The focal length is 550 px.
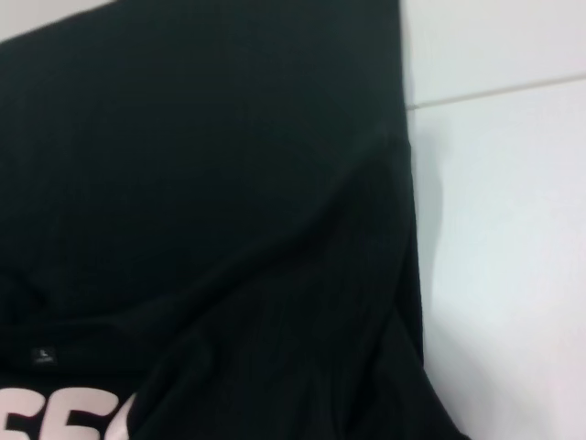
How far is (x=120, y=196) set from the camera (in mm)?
385

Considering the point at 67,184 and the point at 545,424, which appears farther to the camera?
the point at 67,184

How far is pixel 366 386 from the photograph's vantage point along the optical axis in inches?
10.09

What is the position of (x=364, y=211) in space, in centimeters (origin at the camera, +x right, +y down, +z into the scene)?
(3.6, -0.6, 30.0)

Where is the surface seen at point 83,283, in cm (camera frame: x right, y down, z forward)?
(-13.7, 4.0, 35.6)

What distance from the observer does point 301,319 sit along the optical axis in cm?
28.5

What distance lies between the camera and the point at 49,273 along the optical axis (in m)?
0.373

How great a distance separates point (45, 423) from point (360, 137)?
24.0 cm

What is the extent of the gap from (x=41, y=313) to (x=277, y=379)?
0.177 meters

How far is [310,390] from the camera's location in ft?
0.859

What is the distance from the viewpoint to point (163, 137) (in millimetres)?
398

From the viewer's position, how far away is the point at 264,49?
40.6 cm

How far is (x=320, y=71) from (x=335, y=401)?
0.218 metres

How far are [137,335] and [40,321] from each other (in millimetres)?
83

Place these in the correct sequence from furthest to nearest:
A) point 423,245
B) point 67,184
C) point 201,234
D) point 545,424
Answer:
1. point 67,184
2. point 201,234
3. point 423,245
4. point 545,424

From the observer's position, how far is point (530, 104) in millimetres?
302

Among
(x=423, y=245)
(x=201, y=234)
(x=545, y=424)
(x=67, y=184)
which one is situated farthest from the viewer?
(x=67, y=184)

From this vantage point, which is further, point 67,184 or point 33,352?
point 67,184

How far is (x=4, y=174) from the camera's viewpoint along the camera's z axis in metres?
0.448

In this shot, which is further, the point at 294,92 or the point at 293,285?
the point at 294,92

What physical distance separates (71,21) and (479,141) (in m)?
0.415

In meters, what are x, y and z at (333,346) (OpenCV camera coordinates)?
(0.017, 0.061, 0.270)

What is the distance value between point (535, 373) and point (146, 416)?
188mm
